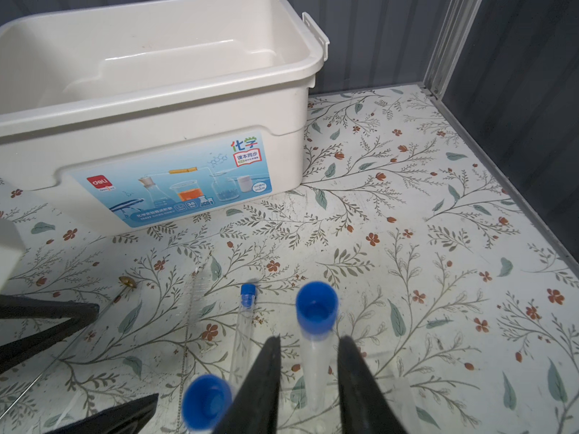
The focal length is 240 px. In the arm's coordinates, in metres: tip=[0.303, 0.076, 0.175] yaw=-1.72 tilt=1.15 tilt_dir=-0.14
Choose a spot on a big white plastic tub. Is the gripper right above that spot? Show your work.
Big white plastic tub: pixel (140, 106)
Where the gripper would land: (312, 390)
Gap right in the image ≈ -0.127 m
Gap up in the image ≈ 0.159 m
Image right, in the arm's axes = (cos(yaw), sin(yaw)) = (cos(-1.72), sin(-1.72)) = (-0.149, -0.989)
Image up, in the arm's axes = (-sin(yaw), cos(yaw)) = (0.989, -0.149)
Move = gap right × image right + gap up × image up = -0.127 × (-0.149, -0.989) + 0.159 × (0.989, -0.149) = (0.176, 0.102) m
Goal = tip + move = (0.303, 0.076) + (0.176, 0.102) = (0.479, 0.178) m
Length of the move = √(0.176² + 0.102²) = 0.203 m
Lined up (within 0.02 m)? 0.203 ≥ 0.02, so no
